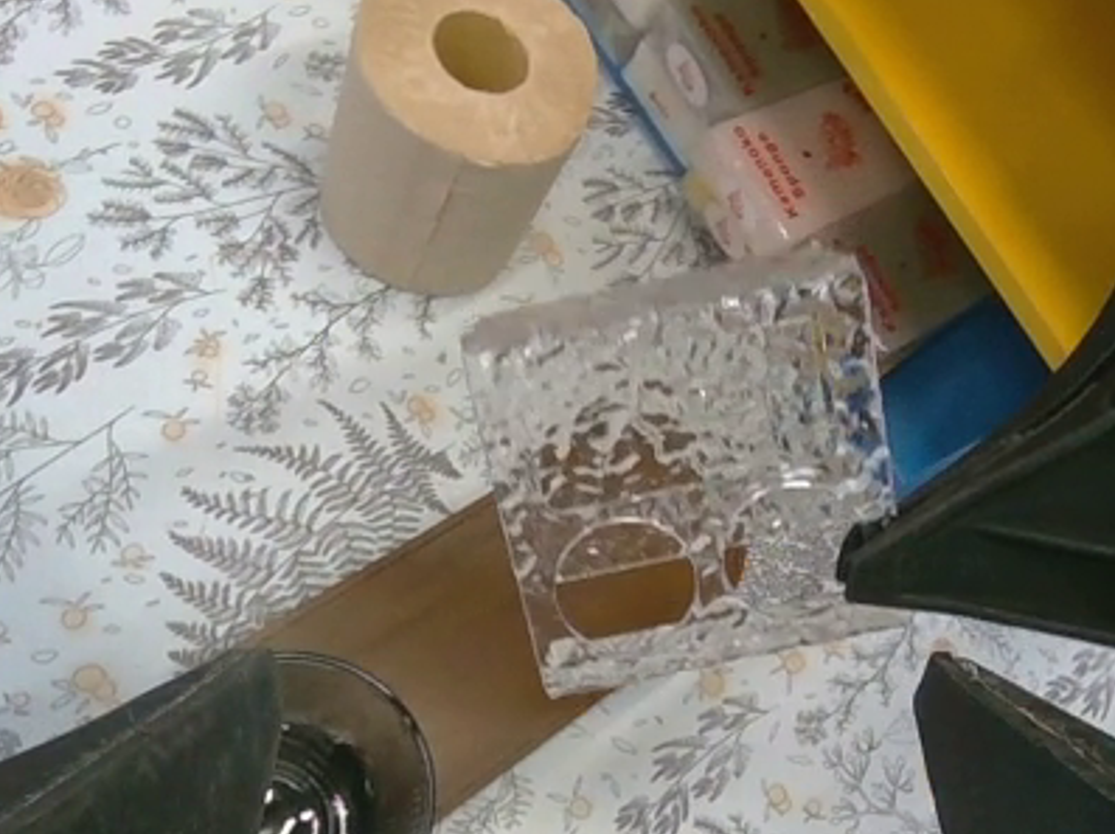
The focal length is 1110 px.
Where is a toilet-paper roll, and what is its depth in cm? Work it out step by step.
Position in the image: (467, 99)
Endpoints: (341, 98), (571, 150)
Size in the image = √((571 − 341)² + (150 − 98)²) = 236 px
True size ≈ 9.4 cm
Depth = focal length × true size / size in the image = 1110 × 9.4 / 236 = 44.2 cm
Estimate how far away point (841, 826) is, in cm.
52.7
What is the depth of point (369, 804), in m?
0.349
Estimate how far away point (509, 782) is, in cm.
47.2
